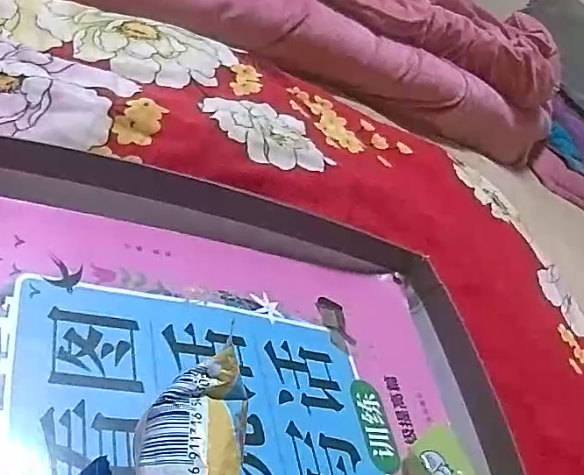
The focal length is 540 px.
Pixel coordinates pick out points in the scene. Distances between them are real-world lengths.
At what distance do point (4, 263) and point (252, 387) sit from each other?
0.120 m

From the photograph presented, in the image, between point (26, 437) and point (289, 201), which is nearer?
point (26, 437)

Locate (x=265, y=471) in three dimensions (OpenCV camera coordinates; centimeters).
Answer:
(-0.9, 9.0, 19.5)

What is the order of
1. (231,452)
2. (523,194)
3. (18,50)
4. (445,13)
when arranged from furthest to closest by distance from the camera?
1. (523,194)
2. (445,13)
3. (18,50)
4. (231,452)

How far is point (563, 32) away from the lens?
6.030 feet

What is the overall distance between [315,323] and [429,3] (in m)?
0.672

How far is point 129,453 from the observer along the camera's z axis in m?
0.171

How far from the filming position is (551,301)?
497mm

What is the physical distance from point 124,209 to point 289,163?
0.141 meters

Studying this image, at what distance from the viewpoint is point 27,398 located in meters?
0.167

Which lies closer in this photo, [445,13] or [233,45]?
[233,45]

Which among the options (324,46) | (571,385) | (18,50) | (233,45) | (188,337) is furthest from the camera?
(324,46)

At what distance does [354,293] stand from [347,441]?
0.106 meters

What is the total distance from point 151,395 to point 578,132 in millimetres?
1547

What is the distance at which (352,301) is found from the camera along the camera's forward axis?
313 millimetres

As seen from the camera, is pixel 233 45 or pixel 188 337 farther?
pixel 233 45

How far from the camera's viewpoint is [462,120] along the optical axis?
846 millimetres

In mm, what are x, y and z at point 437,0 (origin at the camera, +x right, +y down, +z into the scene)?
(268, -429, 876)

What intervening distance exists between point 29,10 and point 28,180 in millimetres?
243

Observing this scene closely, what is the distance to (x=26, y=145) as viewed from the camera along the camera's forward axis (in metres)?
0.234

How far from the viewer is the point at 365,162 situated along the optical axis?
47.6 cm

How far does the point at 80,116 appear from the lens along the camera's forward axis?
30.1 cm

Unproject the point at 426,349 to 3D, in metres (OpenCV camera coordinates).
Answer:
(0.082, 0.063, 0.313)
